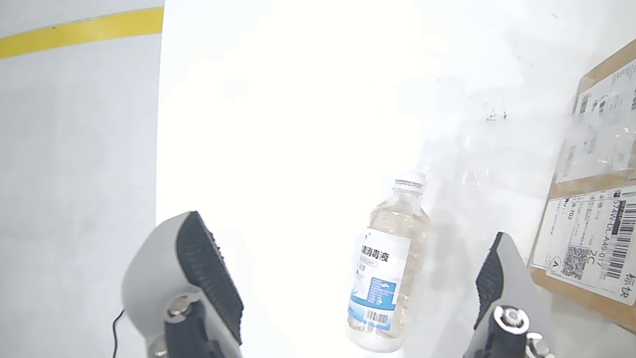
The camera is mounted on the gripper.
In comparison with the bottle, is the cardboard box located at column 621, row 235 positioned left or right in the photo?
Right.
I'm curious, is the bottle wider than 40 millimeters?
Yes.
